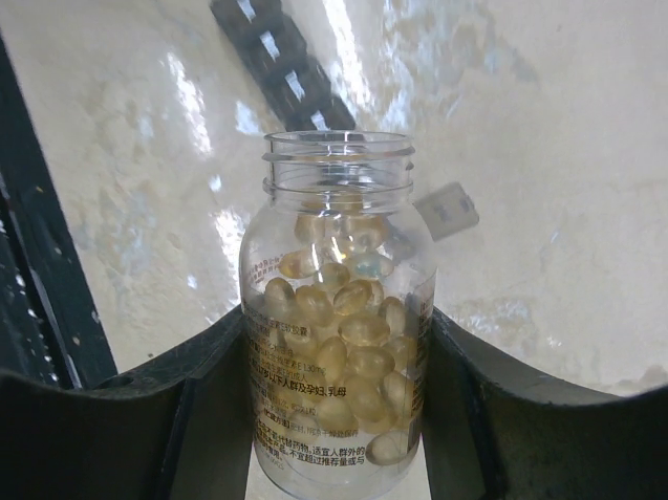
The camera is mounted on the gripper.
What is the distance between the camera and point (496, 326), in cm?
Relative to the camera, point (496, 326) sits at a depth of 28.9 centimetres.
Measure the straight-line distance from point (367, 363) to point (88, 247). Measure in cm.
As the crow flies, point (367, 363) to point (88, 247) is 26.5 centimetres.
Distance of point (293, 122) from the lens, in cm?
The z-distance from the camera to point (293, 122) is 25.8 centimetres.
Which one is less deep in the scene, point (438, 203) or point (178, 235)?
Looking at point (438, 203) and point (178, 235), what sits nearer the lens is point (438, 203).
